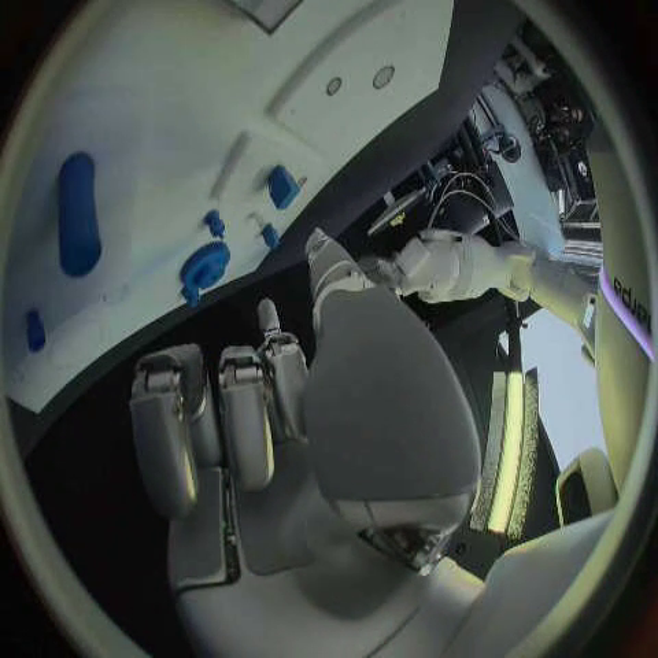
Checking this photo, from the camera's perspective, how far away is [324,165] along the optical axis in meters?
0.18

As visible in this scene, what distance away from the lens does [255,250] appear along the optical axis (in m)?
0.27

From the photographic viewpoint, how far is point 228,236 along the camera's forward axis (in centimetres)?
18.2

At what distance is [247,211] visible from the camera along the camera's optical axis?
0.17 m

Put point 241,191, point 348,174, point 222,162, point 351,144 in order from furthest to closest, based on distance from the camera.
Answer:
1. point 348,174
2. point 351,144
3. point 241,191
4. point 222,162

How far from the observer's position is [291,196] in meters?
0.14

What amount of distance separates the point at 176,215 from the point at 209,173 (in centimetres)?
3.6

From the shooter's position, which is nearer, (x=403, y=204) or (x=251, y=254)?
(x=251, y=254)

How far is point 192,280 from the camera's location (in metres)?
0.17

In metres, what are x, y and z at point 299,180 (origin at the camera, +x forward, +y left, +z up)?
(0.173, 0.027, 0.128)

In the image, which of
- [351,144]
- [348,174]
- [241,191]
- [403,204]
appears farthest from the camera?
[403,204]

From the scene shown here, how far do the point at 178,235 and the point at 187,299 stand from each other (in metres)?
0.10

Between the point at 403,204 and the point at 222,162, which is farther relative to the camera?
the point at 403,204

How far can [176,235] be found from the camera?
0.377 feet

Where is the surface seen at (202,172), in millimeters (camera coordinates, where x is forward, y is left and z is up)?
(89, 81, 84)

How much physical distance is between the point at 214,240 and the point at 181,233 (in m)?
0.05

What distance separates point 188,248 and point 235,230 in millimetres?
58

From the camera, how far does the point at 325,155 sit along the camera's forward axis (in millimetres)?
165

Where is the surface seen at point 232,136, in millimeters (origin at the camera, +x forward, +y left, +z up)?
(83, 58, 98)

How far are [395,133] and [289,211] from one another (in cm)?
18.4

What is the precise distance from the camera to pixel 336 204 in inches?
13.69

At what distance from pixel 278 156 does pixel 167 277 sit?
14.4 centimetres

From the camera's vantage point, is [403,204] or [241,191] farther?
[403,204]
